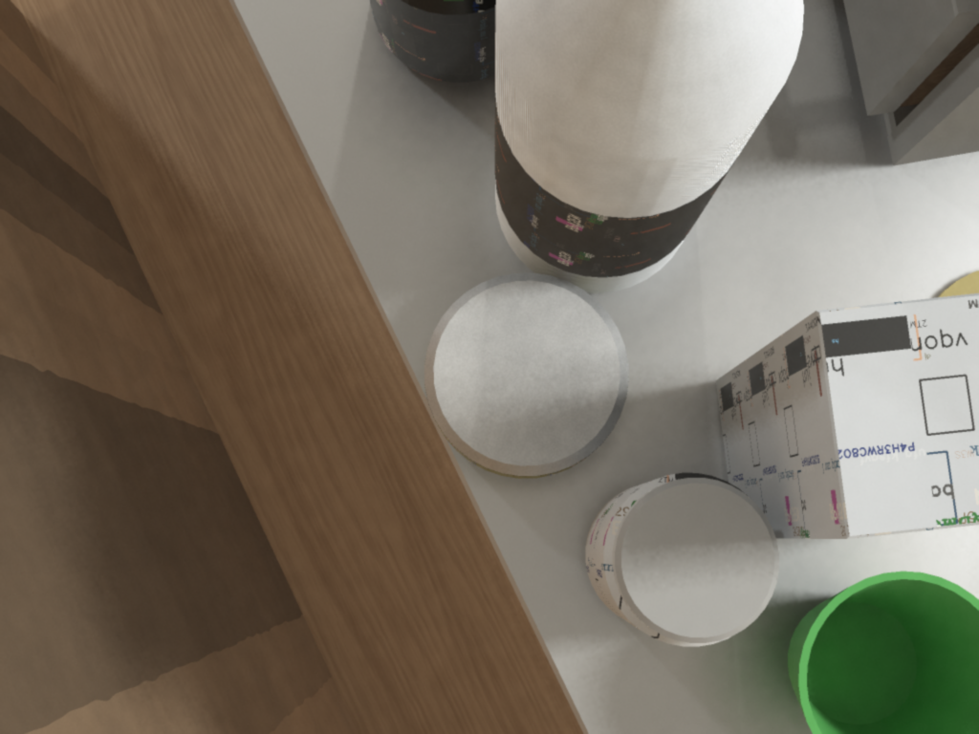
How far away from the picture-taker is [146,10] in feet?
4.834

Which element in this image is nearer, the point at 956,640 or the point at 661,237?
the point at 661,237

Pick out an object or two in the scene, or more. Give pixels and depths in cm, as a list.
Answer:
- can (526, 375): 60.9 cm
- cup (889, 658): 62.6 cm

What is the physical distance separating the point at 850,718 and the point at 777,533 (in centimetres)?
13.0

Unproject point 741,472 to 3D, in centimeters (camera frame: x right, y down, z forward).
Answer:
(10.3, 4.3, 60.3)

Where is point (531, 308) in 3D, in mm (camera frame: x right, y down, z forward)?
(17, -24, 612)

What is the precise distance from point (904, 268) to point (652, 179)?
0.812ft

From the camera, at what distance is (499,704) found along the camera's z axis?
1.395 m

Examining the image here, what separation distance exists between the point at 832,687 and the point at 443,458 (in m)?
0.821

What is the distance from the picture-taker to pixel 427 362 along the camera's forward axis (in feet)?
2.009

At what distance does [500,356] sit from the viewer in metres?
0.610

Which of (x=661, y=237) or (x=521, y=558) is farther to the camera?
(x=521, y=558)

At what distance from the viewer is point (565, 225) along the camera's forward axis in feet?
1.727

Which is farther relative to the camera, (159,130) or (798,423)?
(159,130)

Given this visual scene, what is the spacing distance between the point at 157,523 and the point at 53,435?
0.551 ft

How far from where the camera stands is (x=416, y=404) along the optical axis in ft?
4.685

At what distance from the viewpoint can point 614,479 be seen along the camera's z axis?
63.9cm

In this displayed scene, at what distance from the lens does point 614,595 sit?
52.1cm
